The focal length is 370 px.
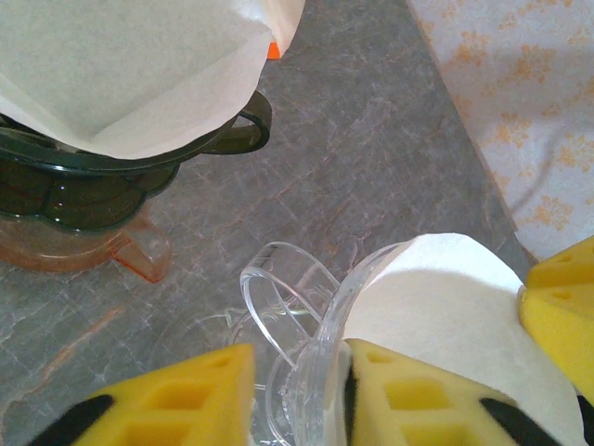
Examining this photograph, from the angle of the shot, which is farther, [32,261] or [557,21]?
[557,21]

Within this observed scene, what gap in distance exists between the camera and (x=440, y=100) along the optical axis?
53.8 cm

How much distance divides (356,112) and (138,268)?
11.72 inches

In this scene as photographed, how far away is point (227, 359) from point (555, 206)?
628 mm

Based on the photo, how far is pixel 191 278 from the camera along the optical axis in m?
0.27

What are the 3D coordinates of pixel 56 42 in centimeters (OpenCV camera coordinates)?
(-9.1, -7.0, 13.9)

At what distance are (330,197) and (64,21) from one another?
10.40 inches

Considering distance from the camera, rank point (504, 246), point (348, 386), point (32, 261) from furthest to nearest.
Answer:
point (504, 246), point (32, 261), point (348, 386)

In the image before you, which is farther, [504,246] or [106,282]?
[504,246]

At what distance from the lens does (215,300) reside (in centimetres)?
27.1

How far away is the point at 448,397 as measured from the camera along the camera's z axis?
0.06 metres

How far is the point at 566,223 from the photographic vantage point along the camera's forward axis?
0.54 m

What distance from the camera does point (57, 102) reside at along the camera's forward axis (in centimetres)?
15.3

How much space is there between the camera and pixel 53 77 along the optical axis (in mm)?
146

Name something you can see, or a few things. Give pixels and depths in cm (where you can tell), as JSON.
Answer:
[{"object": "filter", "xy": [437, 307], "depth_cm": 13.7}, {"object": "dark dripper", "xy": [93, 177]}]

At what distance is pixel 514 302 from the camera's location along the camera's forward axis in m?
0.13

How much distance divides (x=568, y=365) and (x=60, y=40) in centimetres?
21.3

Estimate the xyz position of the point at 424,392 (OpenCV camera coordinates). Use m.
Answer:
(0.026, 0.033, 0.070)
